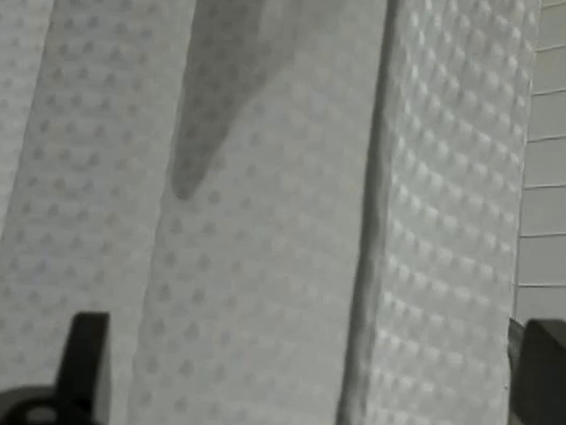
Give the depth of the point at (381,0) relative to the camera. It's about 21.7 centimeters away.
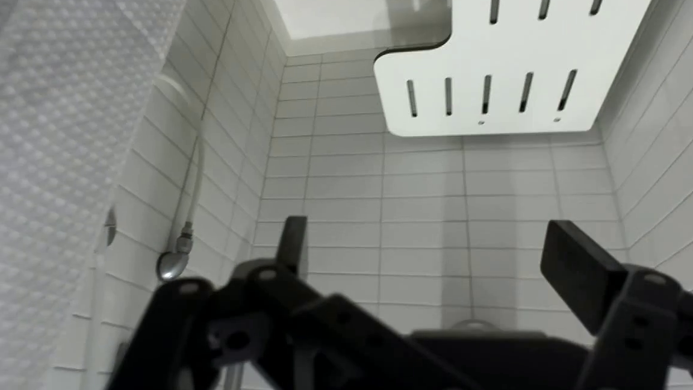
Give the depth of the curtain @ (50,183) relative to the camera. It's about 27.1 centimeters away.
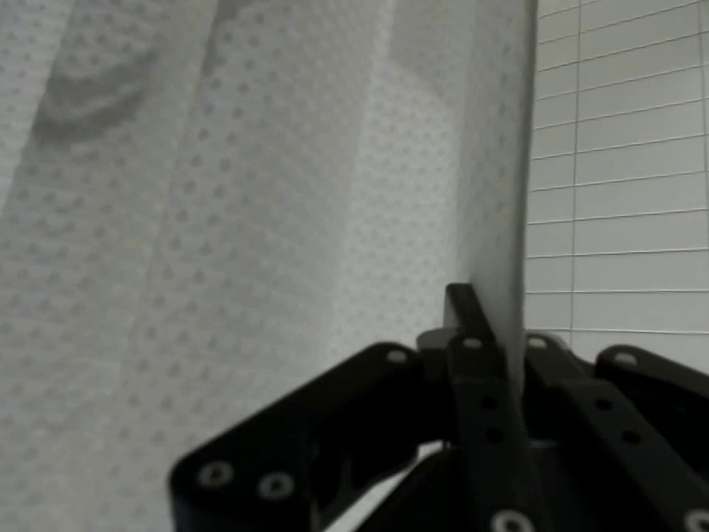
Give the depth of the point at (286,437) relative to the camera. It's about 9.4 centimeters away.
